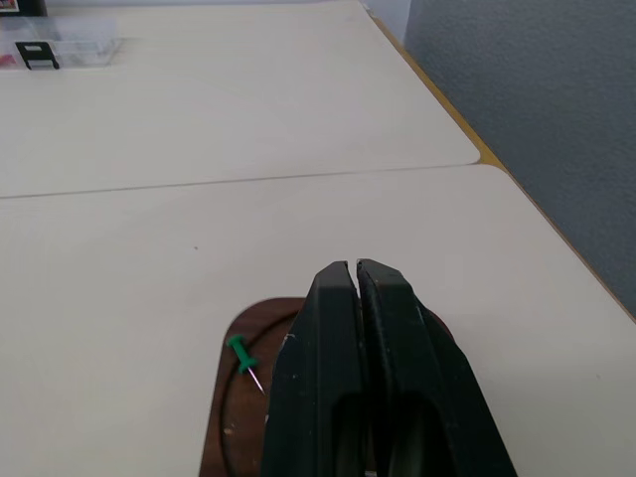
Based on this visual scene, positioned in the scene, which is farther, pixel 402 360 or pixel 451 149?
pixel 451 149

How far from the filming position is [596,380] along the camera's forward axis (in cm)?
17.1

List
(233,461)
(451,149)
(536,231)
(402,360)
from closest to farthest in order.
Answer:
(402,360) < (233,461) < (536,231) < (451,149)

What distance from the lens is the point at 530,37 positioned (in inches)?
19.54

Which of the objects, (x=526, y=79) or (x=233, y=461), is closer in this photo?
(x=233, y=461)

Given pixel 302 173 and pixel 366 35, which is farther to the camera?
pixel 366 35

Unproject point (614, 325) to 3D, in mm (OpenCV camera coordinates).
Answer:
(151, 44, 195)

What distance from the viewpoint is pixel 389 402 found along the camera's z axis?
2.38 inches

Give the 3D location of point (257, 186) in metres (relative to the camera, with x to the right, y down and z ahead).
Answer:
(-0.037, -0.034, 0.259)

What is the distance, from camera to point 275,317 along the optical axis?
168 mm

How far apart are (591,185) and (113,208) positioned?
50.0 centimetres

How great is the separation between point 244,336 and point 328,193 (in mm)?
125

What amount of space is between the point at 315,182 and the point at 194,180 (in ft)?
0.266

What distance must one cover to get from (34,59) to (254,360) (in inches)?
16.00

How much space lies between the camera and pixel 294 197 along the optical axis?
253 millimetres

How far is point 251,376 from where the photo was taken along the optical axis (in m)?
0.149

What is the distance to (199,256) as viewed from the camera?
0.692 feet

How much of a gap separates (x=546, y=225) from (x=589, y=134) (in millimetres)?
284

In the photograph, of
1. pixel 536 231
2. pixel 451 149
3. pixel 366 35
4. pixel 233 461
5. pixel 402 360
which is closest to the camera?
pixel 402 360

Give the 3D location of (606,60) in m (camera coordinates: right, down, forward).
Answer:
(0.311, -0.189, 0.414)

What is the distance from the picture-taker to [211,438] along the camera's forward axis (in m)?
0.134

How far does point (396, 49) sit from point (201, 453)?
46.8cm

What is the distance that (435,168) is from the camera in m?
0.286
